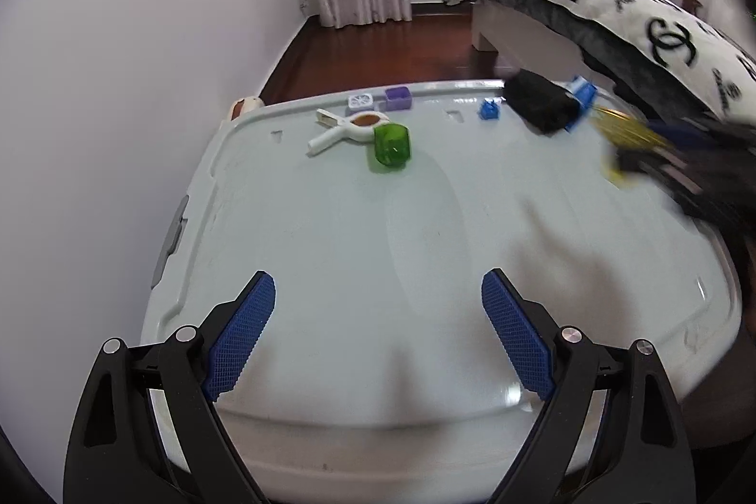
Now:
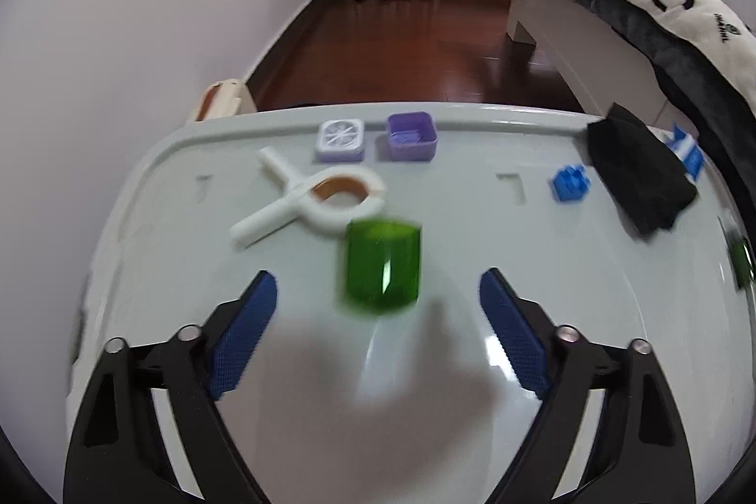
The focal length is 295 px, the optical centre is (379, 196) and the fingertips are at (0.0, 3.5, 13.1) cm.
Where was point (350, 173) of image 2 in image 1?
[369, 113]
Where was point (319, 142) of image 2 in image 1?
[349, 104]
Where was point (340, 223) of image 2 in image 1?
[370, 131]
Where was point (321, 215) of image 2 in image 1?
[359, 130]
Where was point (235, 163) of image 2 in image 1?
[297, 122]
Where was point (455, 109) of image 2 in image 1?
[423, 85]
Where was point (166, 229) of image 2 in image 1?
[255, 159]
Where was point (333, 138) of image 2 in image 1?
[356, 102]
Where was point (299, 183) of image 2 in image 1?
[343, 120]
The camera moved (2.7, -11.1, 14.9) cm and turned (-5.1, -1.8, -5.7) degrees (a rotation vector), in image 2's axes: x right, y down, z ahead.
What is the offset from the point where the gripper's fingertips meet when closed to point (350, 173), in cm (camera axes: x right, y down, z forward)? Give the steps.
Match in image 1: (369, 113)
Lens distortion: small
Corrected for the turn = (369, 113) rotated by (5.1, 1.8, 5.7) degrees = (388, 84)
Parallax in y = 84 - 173 = -89 px
Pixels from centre = 84 - 196 = -112 px
Depth = (focal length × move down - pixels from centre × move ahead) / parallax = (295 × (-11.1) - (-112) × 14.9) / (-89) = (-3274.5 - (-1668.8)) / (-89) = -1605.7 / (-89) = 18.0 cm
Right of the camera = (x - centre x) × depth / focal length = (350 - 379) × 18.0 / 295 = -1.8 cm
Down from the camera = (y - centre y) × depth / focal length = (173 - 196) × 18.0 / 295 = -1.4 cm
From the fingertips = (right, down, depth) - fingertips = (-1.8, -1.4, 18.0) - (0.0, 3.5, 13.1) = (-1.8, -4.9, 4.9) cm
Would the fingertips close on that exact spot? no
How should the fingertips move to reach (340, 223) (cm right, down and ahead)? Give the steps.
Match in image 1: (370, 131)
Lens distortion: small
Corrected for the turn = (370, 131) rotated by (5.1, 1.8, 5.7) degrees = (387, 103)
Parallax in y = 103 - 223 = -120 px
Pixels from centre = 103 - 196 = -93 px
Depth = (focal length × move down - pixels from centre × move ahead) / parallax = (295 × (-11.1) - (-93) × 14.9) / (-120) = (-3274.5 - (-1385.7)) / (-120) = -1888.8 / (-120) = 15.7 cm
Right of the camera = (x - centre x) × depth / focal length = (340 - 379) × 15.7 / 295 = -2.1 cm
Down from the camera = (y - centre y) × depth / focal length = (223 - 196) × 15.7 / 295 = 1.4 cm
From the fingertips = (right, down, depth) - fingertips = (-2.1, 1.4, 15.7) - (0.0, 3.5, 13.1) = (-2.1, -2.1, 2.6) cm
Would the fingertips close on that exact spot? no
